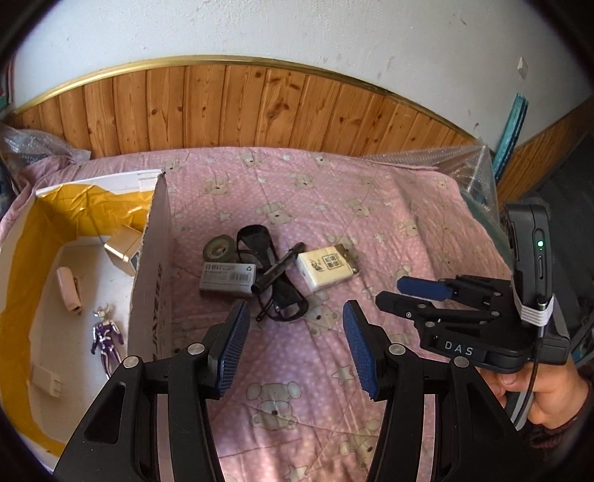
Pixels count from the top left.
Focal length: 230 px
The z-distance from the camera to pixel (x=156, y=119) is 0.41 meters.
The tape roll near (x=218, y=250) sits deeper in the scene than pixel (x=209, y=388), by 0.24 meters.
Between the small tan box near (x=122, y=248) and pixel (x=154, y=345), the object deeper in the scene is the small tan box near (x=122, y=248).
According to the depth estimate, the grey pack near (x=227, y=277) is 0.26 meters from the camera.
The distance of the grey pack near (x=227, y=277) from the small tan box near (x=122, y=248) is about 0.14 meters.
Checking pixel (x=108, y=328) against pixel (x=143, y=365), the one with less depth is pixel (x=143, y=365).
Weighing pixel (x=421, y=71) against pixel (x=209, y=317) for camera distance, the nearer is pixel (x=209, y=317).
